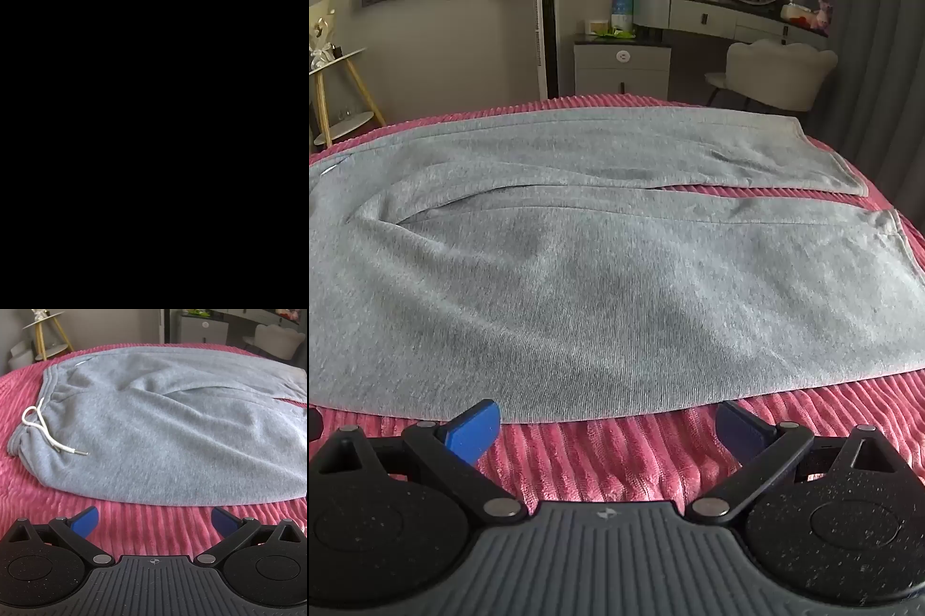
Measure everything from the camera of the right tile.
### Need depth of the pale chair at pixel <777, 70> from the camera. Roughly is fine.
Estimated at 45 inches.

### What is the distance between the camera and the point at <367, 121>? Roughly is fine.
It's roughly 58 inches from the lens.

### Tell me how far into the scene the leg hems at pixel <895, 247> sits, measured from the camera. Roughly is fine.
I'd estimate 15 inches.

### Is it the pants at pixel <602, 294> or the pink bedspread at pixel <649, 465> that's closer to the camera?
Closer: the pink bedspread

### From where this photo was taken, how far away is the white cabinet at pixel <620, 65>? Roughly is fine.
The white cabinet at pixel <620, 65> sits about 52 inches away.

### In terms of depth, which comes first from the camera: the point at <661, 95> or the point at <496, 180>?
I'd say the point at <496, 180>.

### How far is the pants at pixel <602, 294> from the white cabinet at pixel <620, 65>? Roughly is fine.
About 57 inches apart.

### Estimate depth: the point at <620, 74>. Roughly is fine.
53 inches from the camera.

